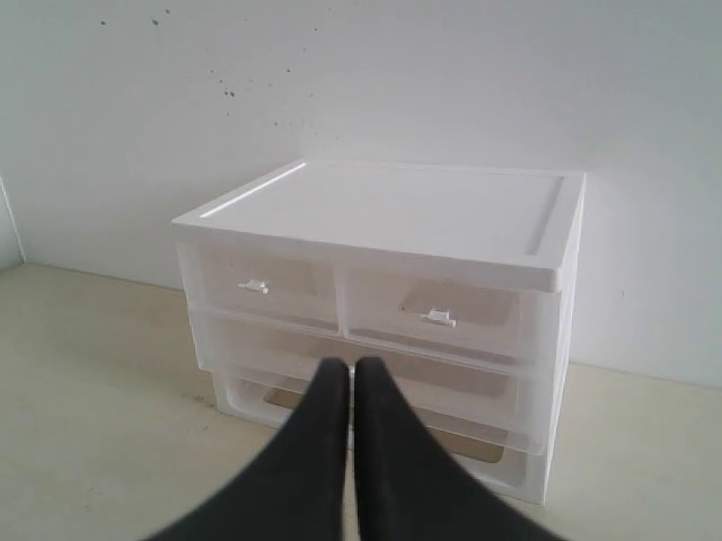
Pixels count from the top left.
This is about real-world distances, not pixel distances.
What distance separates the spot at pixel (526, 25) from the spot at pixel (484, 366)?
They're about 13.4 in apart.
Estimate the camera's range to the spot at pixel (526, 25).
Roughly 21.8 in from the viewpoint.
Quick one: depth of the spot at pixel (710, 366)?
It's roughly 24.0 in from the lens.
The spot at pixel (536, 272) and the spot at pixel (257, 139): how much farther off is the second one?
13.7 in.
